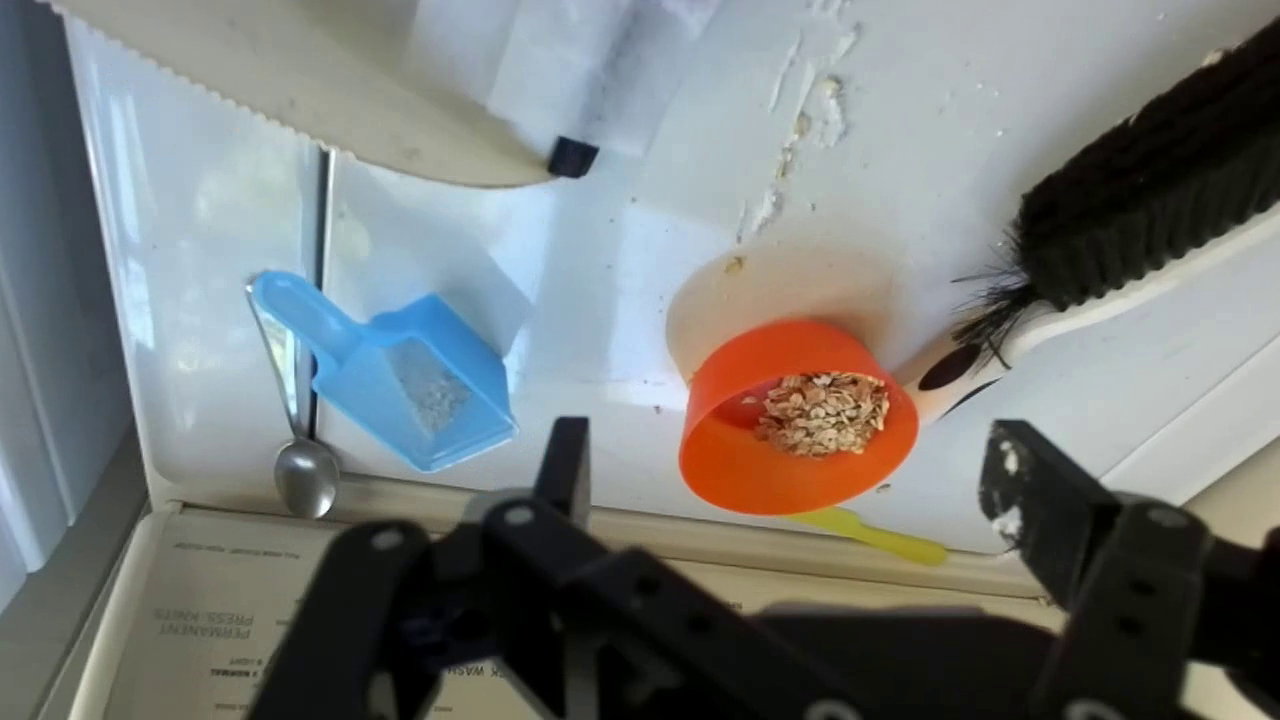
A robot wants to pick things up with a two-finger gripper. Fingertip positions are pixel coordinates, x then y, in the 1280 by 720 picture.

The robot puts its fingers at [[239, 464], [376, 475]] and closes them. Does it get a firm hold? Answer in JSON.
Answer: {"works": true}

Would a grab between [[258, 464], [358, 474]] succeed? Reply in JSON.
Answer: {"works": true}

